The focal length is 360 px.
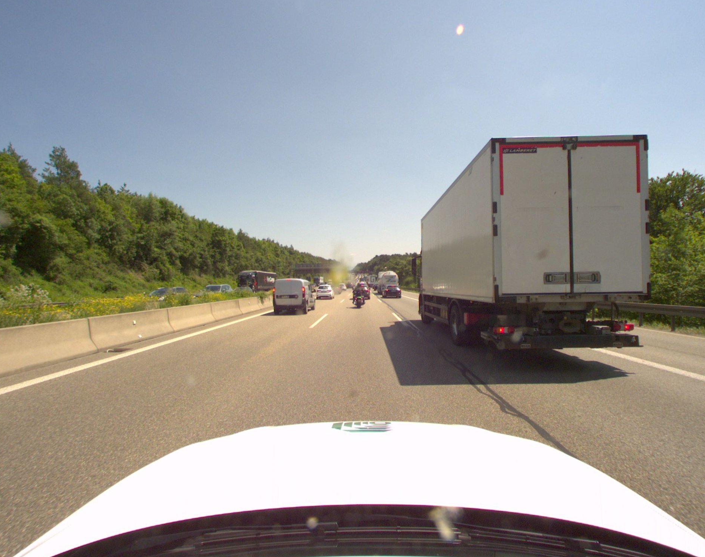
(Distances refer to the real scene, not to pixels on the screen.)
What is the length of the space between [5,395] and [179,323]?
7.56m

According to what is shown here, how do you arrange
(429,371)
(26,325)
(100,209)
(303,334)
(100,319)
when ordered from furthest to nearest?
(100,209)
(303,334)
(100,319)
(26,325)
(429,371)

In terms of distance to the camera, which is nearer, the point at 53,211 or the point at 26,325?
the point at 26,325

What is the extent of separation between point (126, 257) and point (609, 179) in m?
63.7

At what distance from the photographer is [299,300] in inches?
722

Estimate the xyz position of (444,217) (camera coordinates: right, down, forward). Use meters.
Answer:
(2.48, -1.61, 9.74)

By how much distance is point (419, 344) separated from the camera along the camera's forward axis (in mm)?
8955

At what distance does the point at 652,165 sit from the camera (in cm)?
576

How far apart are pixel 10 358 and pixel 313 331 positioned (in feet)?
23.5

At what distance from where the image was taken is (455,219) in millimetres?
8535

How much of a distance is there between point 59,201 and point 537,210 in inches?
2229

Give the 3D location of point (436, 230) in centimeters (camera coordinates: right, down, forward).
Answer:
(251, -140, 1072)

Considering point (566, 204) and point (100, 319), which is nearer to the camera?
point (566, 204)

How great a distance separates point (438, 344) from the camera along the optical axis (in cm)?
905

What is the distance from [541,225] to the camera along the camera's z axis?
576 centimetres

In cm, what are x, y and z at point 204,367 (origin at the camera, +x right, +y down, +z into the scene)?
(-275, 166, 683)

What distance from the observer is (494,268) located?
5998 mm

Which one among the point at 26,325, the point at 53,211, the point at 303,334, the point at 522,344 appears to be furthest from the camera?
the point at 53,211

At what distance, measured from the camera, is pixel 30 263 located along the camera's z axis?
1564 inches

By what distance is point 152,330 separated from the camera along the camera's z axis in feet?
36.5

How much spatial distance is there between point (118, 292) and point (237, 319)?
38693mm

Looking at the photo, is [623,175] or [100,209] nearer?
[623,175]

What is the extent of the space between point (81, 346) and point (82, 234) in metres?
51.9
